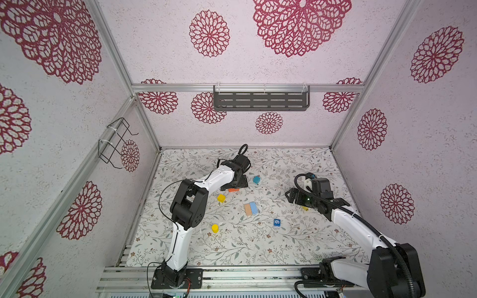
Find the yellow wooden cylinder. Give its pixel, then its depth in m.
(215, 228), 0.868 m
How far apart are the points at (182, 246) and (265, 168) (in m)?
0.687
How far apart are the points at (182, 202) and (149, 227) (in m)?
0.465
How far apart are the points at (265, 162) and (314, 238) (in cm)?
50.7
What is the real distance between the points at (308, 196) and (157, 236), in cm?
70.4
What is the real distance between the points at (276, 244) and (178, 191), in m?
0.535
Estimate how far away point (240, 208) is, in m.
0.960
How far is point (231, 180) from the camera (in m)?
0.721
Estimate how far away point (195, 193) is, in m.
0.588
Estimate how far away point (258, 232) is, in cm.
88.1
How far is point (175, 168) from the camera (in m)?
1.135
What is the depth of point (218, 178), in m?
0.639
